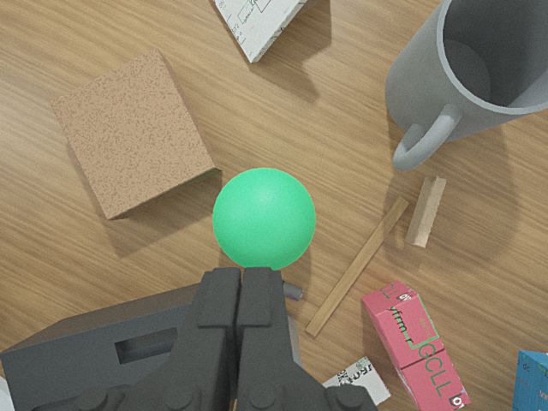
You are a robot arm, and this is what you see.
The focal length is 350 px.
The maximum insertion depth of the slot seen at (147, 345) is 0.3 in.
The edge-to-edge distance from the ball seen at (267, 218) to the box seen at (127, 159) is 0.6 in.
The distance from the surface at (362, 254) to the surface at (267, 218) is 3.8 in.
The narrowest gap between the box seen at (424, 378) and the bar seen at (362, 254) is 0.5 in.
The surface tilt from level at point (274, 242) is 24 deg.
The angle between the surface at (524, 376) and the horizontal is 90 deg.
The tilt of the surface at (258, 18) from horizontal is 47 deg.
